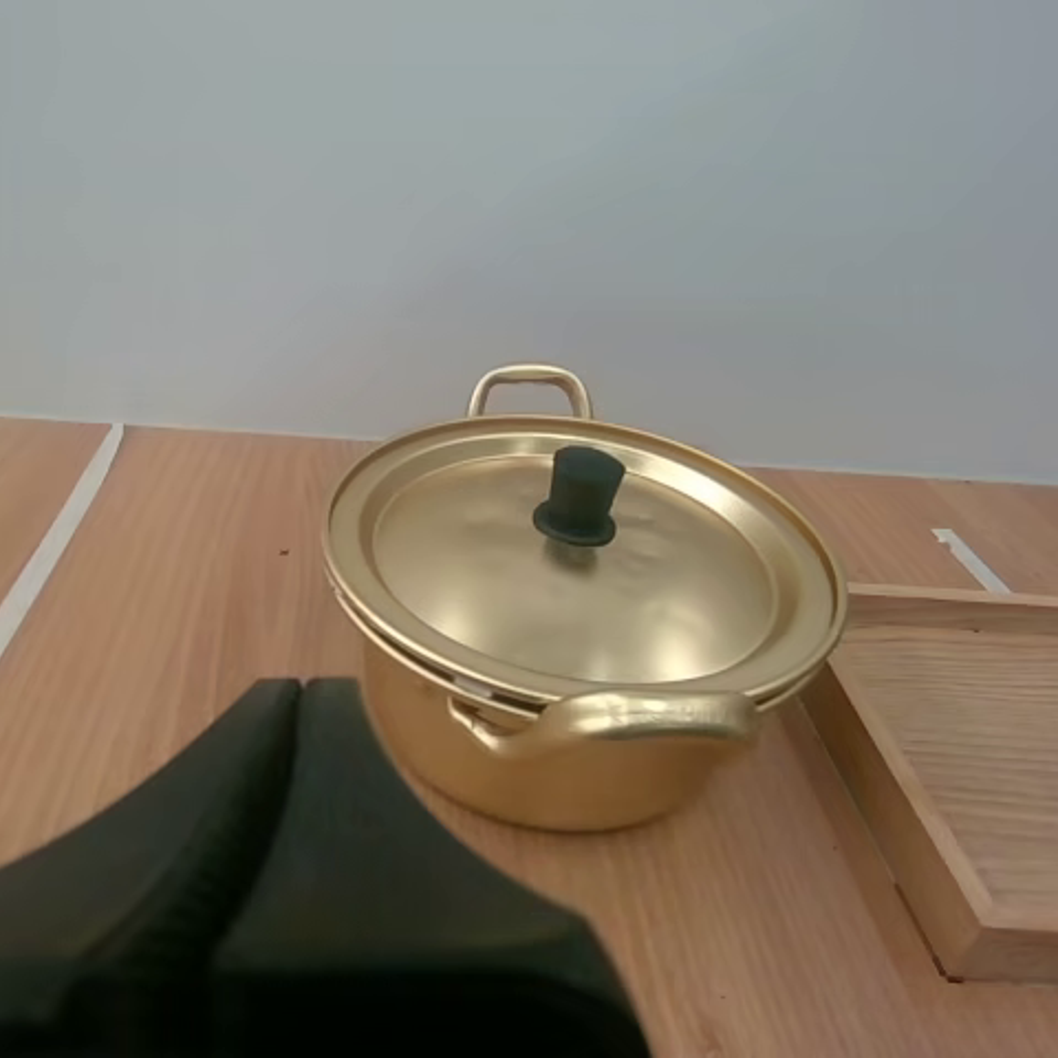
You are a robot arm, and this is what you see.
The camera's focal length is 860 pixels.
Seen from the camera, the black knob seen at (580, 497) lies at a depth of 27.8 cm.
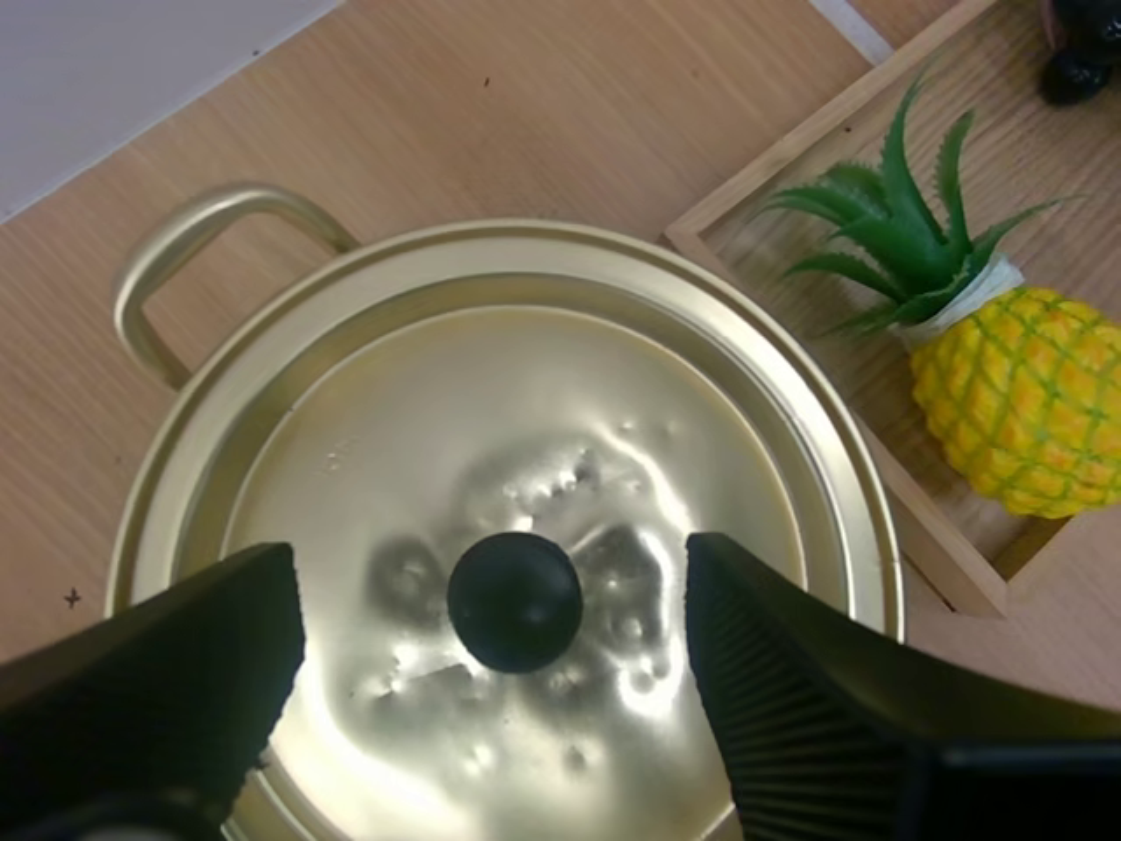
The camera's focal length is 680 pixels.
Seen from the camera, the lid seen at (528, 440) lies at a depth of 15.2 cm.
